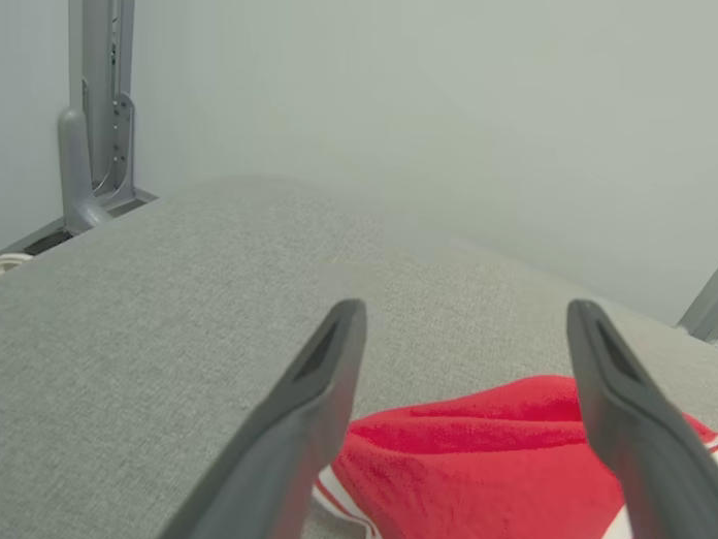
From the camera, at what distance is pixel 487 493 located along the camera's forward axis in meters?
0.190

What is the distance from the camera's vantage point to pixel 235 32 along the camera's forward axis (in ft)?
2.615

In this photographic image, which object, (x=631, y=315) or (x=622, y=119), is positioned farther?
(x=622, y=119)

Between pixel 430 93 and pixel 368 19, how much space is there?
130 millimetres

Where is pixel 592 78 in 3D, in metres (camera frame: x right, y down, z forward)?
(0.314, -0.260, 0.645)

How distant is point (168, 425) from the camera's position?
0.826 feet

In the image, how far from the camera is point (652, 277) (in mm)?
726

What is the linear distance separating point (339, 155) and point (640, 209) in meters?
0.471

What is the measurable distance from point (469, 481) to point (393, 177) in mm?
660

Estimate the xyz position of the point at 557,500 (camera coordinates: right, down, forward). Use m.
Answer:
(0.081, 0.095, 0.192)

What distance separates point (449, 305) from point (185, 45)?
0.675 metres

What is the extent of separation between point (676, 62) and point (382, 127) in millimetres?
418

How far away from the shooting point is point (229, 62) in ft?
2.701

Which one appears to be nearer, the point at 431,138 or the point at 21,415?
the point at 21,415

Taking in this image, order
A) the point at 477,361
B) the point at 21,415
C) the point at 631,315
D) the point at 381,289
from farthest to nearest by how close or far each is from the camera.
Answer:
1. the point at 631,315
2. the point at 381,289
3. the point at 477,361
4. the point at 21,415

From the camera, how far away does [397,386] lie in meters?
0.295

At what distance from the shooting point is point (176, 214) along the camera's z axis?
42.6cm

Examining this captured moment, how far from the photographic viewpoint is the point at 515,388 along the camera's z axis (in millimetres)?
226

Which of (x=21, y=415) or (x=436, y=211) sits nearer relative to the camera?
(x=21, y=415)

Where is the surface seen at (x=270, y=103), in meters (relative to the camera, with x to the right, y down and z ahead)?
(-0.133, -0.259, 0.830)

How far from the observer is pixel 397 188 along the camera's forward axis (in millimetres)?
816

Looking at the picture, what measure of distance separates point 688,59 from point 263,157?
649mm

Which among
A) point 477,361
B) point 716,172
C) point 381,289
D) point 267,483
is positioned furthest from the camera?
point 716,172
